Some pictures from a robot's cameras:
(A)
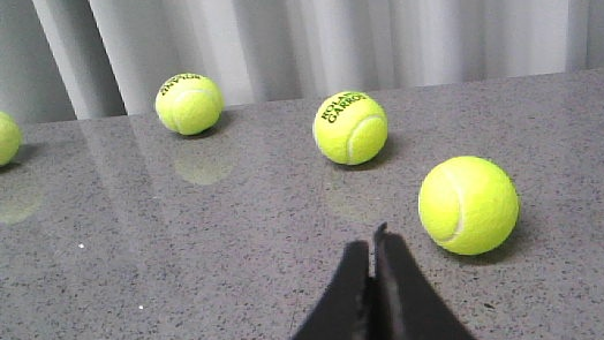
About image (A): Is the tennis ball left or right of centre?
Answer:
right
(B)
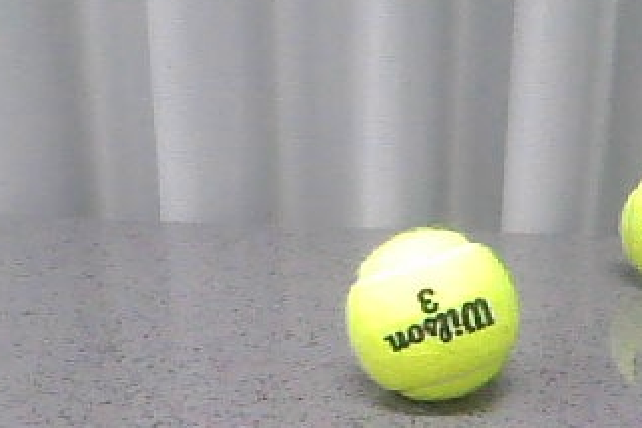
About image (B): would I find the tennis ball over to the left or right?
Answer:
right
